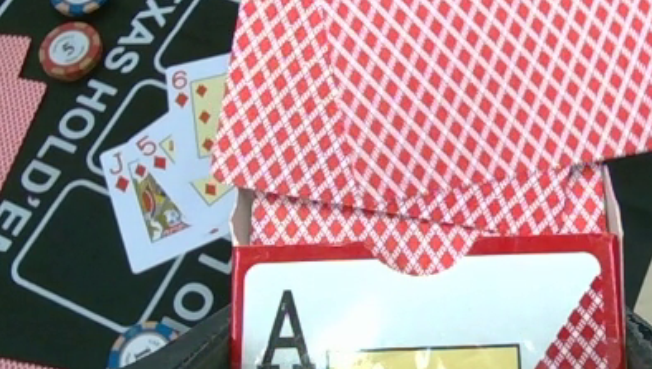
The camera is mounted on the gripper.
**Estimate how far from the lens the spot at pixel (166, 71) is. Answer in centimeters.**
50.3 cm

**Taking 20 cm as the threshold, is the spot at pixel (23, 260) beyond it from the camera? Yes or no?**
yes

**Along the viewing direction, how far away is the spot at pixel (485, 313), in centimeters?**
11.0 cm

